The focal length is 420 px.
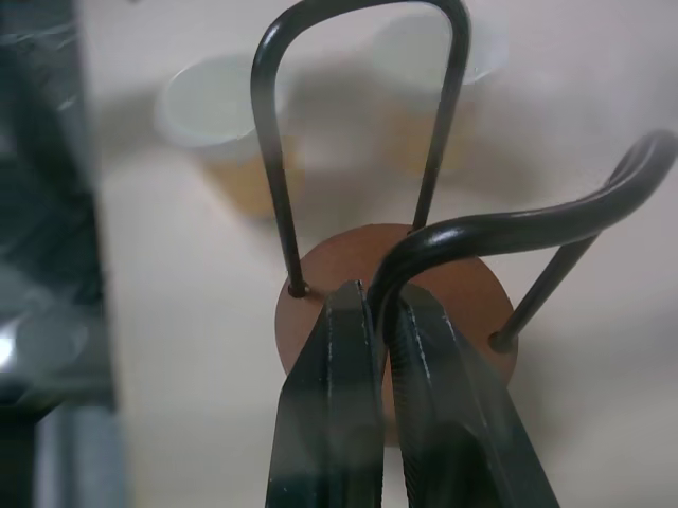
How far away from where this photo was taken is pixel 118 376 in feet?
0.819

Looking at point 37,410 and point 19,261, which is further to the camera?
point 19,261

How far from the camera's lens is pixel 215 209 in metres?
0.300

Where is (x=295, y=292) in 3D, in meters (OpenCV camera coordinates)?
(-0.014, 0.015, 0.157)

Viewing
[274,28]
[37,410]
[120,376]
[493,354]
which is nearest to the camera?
[274,28]

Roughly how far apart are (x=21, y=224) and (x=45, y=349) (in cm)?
58.7

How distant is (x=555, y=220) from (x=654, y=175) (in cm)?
1.8

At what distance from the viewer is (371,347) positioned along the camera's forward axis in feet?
0.225

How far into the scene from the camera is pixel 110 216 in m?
0.305

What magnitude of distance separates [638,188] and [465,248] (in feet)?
0.089

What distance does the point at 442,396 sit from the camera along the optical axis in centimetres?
6.2

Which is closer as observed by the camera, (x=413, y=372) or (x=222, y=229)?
(x=413, y=372)

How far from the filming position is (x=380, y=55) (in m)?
0.238

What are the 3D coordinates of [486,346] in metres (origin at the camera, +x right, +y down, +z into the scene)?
(0.052, 0.032, 0.142)

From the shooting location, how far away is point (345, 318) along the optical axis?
7.4cm

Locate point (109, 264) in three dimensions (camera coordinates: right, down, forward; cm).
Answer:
(-15.4, 0.7, 28.7)

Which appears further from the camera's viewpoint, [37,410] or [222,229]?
[37,410]

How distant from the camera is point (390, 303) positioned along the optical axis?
79mm

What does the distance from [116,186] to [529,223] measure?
32.6 centimetres

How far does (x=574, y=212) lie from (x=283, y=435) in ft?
0.180

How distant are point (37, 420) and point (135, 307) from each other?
0.231 meters

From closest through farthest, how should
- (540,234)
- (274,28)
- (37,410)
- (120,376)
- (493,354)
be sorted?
(540,234) → (274,28) → (493,354) → (120,376) → (37,410)

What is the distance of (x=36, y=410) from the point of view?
1.280 feet
